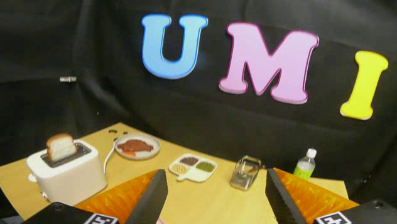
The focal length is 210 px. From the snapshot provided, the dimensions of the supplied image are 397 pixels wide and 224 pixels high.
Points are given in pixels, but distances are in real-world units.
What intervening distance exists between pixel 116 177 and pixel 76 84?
77.5 cm

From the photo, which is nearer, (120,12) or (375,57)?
(375,57)

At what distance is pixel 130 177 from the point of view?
26.36 inches

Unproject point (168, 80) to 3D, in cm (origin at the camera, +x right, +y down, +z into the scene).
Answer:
(-13.7, -15.5, 89.7)

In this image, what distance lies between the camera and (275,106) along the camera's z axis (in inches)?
29.31

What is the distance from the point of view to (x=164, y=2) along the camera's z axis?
78.4 centimetres

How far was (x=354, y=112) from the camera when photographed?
634 mm

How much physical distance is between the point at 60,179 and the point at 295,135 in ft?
2.663

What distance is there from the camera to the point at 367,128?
0.623 metres

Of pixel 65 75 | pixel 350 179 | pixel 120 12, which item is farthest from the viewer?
pixel 65 75

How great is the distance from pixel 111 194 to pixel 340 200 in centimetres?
13.6

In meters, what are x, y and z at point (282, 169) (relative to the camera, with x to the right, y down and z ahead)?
(0.353, 0.293, 0.814)

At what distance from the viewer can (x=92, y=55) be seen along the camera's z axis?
104.7 cm

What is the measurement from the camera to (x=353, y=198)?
2.498ft

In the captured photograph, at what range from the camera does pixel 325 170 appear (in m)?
0.746

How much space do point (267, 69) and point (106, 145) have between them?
76.4 centimetres

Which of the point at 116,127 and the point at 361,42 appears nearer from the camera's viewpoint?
the point at 361,42

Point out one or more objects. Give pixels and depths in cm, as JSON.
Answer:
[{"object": "small container", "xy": [245, 172], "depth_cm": 64.2}, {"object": "bottle", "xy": [305, 164], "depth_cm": 55.1}, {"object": "dish", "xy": [137, 147], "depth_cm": 85.3}, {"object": "divided tray", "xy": [192, 166], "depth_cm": 75.4}, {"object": "toaster", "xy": [68, 173], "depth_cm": 42.4}, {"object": "desk", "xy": [216, 219], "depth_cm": 51.5}]
